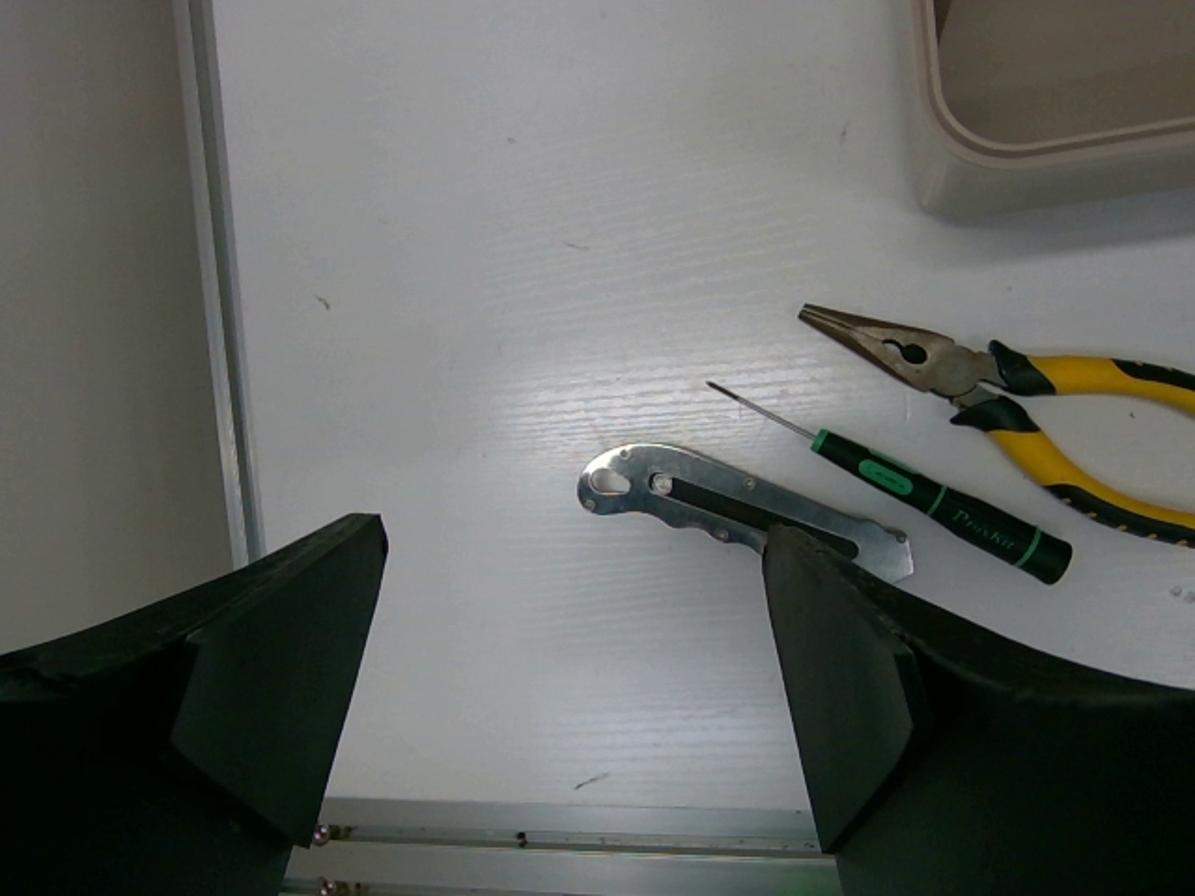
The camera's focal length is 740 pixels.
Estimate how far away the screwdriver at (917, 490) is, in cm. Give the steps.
Actual size ≈ 14.7 cm
Opposite edges: (707, 381), (1065, 567)
Size in the image = √((1065 - 707)² + (567 - 381)²) = 403 px
Depth = focal length · actual size / size in the image = 740 · 14.7 / 403 = 27.0 cm
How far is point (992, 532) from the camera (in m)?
0.264
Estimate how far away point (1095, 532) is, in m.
0.267
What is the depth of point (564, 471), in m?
0.321
